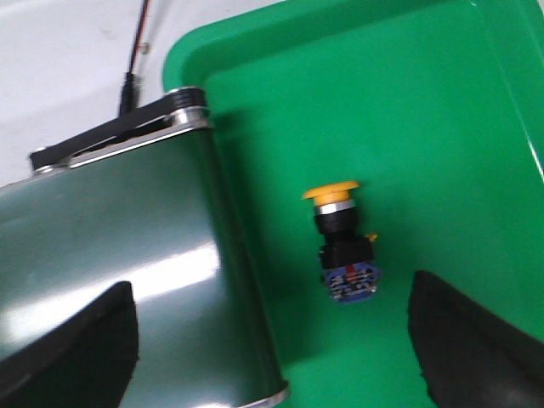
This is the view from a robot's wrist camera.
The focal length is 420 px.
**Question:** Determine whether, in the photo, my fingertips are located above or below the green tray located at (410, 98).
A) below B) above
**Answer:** A

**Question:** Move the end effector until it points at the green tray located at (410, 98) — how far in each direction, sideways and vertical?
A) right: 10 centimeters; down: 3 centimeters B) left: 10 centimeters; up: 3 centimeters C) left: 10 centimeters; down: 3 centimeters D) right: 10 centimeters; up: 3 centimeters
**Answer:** D

